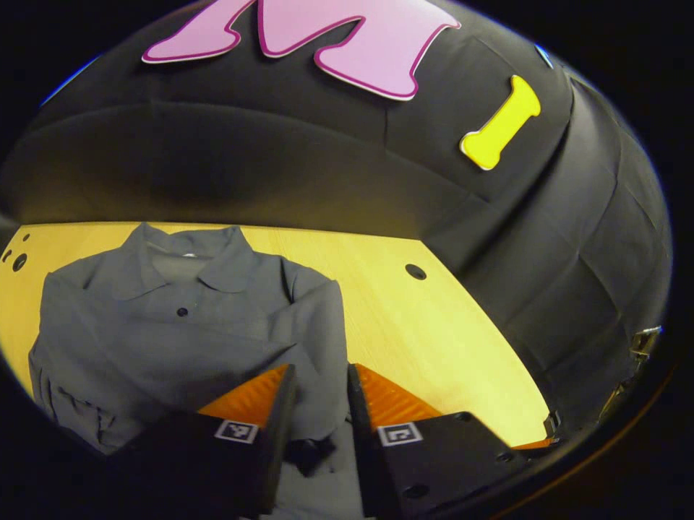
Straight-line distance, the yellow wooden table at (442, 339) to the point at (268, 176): 0.399 m.
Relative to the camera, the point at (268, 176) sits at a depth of 0.300 m.
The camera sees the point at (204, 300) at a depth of 0.240 m.
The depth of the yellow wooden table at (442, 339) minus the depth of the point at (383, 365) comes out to 0.079 m.
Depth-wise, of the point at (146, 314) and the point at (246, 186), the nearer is the point at (146, 314).
